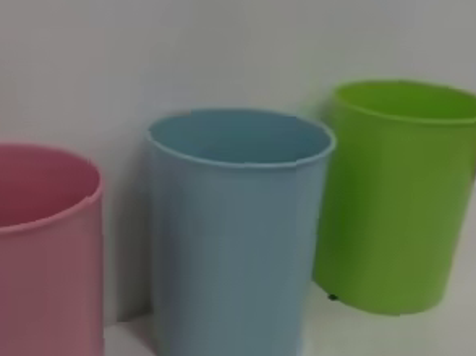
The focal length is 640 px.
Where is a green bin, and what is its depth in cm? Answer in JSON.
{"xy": [400, 182], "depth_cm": 63.8}
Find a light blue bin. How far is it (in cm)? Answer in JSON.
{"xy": [235, 219], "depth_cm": 51.2}
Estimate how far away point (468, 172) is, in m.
0.644
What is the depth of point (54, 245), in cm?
41.0
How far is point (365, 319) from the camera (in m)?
0.699
